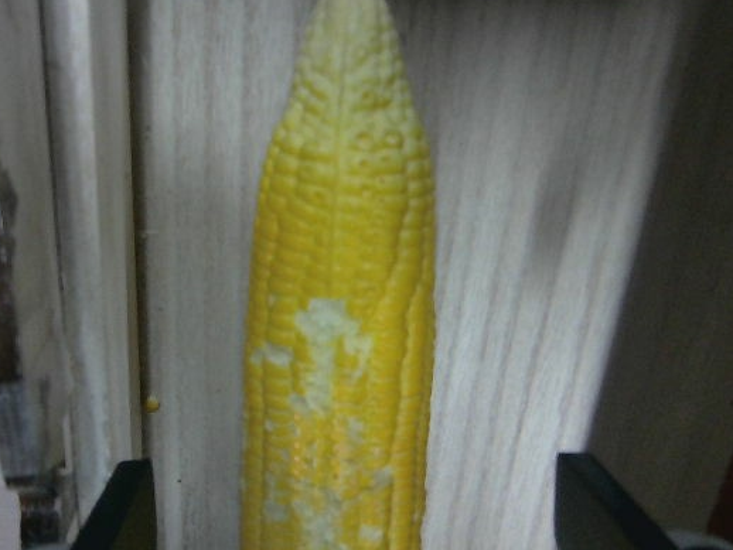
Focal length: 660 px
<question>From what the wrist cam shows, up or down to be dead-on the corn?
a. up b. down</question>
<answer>a</answer>
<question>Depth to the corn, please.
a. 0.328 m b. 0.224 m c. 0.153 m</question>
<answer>c</answer>
